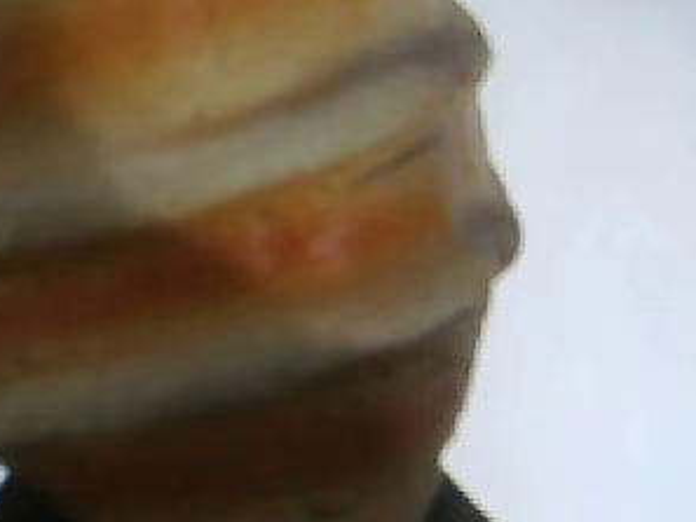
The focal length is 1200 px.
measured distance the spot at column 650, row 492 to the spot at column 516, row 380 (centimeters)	4.2
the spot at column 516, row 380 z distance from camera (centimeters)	29.1
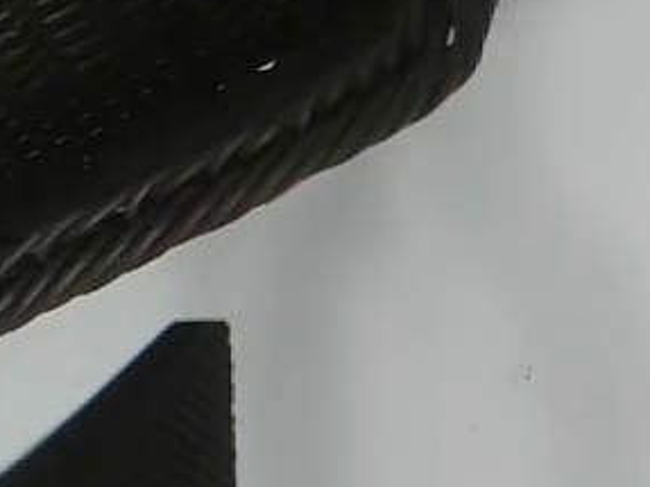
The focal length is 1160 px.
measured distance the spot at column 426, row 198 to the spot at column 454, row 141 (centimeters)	1.9
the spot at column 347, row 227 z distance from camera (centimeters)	35.3
